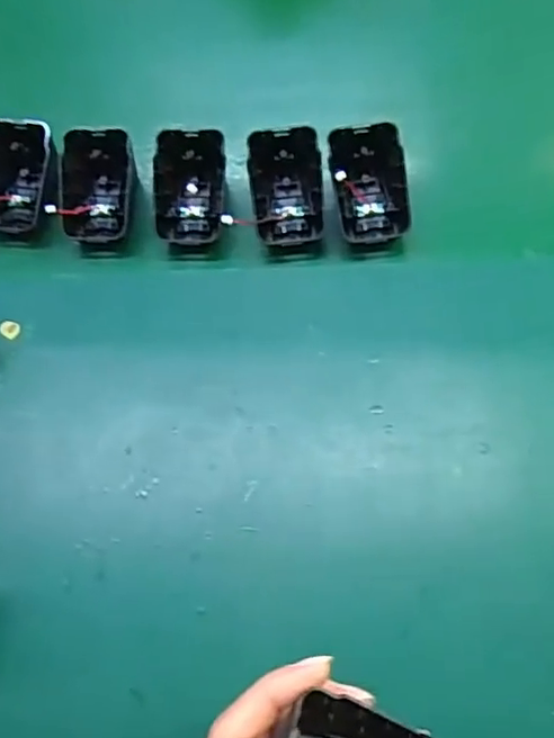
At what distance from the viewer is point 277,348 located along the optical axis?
0.383 meters

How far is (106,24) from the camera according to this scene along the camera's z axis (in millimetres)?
831

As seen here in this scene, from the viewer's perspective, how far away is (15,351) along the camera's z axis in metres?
0.396

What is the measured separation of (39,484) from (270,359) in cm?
14.1

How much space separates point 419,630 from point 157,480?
0.498 feet

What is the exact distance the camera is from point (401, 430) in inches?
13.73

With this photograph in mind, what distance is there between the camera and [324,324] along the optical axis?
15.20 inches

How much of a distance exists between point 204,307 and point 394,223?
0.126 meters

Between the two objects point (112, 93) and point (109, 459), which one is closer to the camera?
point (109, 459)

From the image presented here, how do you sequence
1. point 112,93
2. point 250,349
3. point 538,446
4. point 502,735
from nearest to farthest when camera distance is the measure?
point 502,735, point 538,446, point 250,349, point 112,93

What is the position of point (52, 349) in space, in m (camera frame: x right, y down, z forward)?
(-0.131, -0.011, 0.398)

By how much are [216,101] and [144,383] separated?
2.122 feet

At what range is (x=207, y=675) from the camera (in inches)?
12.23

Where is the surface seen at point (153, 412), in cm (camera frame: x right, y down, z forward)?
(-6.8, 2.4, 37.1)

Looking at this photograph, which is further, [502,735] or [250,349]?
[250,349]

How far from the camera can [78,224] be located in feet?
1.413

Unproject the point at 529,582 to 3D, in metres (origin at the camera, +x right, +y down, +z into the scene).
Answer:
(0.123, 0.104, 0.318)

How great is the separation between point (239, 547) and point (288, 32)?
0.736 metres

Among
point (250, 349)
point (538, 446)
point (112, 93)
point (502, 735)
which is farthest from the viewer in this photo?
point (112, 93)

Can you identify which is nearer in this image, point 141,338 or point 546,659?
point 546,659

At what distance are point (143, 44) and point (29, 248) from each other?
1.732 ft

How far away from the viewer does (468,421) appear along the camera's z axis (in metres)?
0.348

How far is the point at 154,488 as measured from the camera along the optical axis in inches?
13.85
